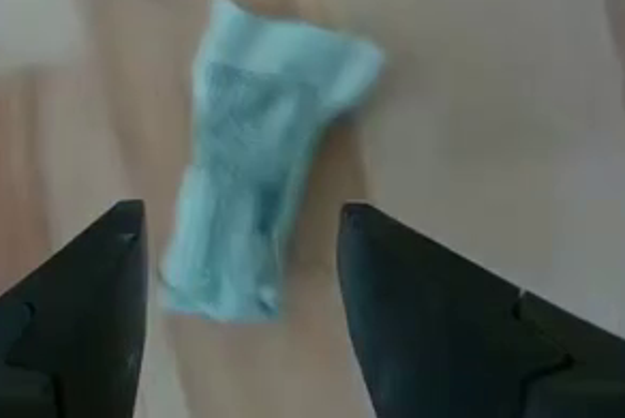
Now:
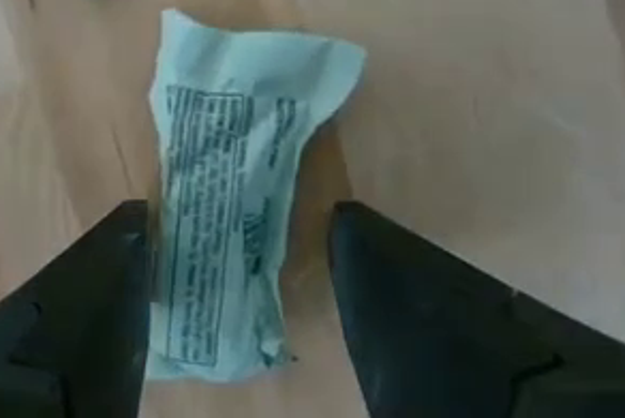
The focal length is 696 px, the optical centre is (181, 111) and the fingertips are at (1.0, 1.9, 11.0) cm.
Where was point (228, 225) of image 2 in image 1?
[244, 185]
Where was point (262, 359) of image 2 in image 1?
[261, 308]
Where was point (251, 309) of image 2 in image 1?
[255, 261]
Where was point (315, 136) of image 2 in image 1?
[331, 118]
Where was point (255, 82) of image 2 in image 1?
[283, 66]
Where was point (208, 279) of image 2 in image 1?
[221, 228]
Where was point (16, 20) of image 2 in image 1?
out of view
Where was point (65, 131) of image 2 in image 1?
[117, 94]
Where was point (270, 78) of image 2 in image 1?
[297, 64]
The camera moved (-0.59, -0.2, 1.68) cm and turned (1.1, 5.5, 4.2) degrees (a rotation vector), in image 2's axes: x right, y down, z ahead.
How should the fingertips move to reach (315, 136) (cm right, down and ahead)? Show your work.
In image 1: (331, 118)
Lens distortion: small
Corrected for the turn = (331, 118) rotated by (-1.1, -5.5, -4.2) degrees = (263, 123)
Parallax in x = 263 - 315 = -52 px
Pixels from centre = 263 - 181 = 82 px
Depth = (focal length * move right - pixels from centre * move ahead) / parallax = (696 * (-0.59) - 82 * 1.68) / (-52) = (-410.64 - 137.76) / (-52) = -548.4 / (-52) = 10.5 cm
Right of the camera = (x - centre x) * depth / focal length = (315 - 181) * 10.5 / 696 = 2.0 cm
Down from the camera = (y - centre y) * depth / focal length = (136 - 111) * 10.5 / 696 = 0.4 cm
From the fingertips = (right, down, depth) - fingertips = (2.0, 0.4, 10.5) - (1.0, 1.9, 11.0) = (1.0, -1.5, -0.5) cm
Would the fingertips close on that exact spot? maybe
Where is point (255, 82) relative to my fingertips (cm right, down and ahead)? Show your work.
In image 1: (283, 66)
Lens distortion: small
Corrected for the turn = (283, 66) rotated by (-1.1, -5.5, -4.2) degrees = (212, 75)
Parallax in x = 212 - 255 = -43 px
Pixels from centre = 212 - 181 = 31 px
Depth = (focal length * move right - pixels from centre * move ahead) / parallax = (696 * (-0.59) - 31 * 1.68) / (-43) = (-410.64 - 52.08) / (-43) = -462.72 / (-43) = 10.8 cm
Right of the camera = (x - centre x) * depth / focal length = (255 - 181) * 10.8 / 696 = 1.1 cm
Down from the camera = (y - centre y) * depth / focal length = (82 - 111) * 10.8 / 696 = -0.5 cm
From the fingertips = (right, down, depth) - fingertips = (1.1, -0.5, 10.8) - (1.0, 1.9, 11.0) = (0.1, -2.4, -0.2) cm
Would the fingertips close on that exact spot? no
